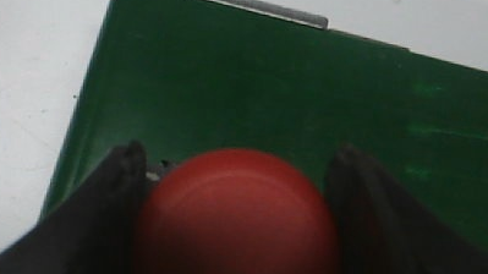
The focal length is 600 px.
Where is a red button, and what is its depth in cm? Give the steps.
Position in the image: (237, 247)
Endpoints: (133, 261), (338, 261)
Span in pixels = 338 − 133 = 205 px
Physical span ≈ 3.6 cm
Depth = focal length × physical span ÷ span in pixels = 600 × 3.6 ÷ 205 = 10.5 cm
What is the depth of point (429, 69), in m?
0.225
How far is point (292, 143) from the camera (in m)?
0.206
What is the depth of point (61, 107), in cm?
26.5
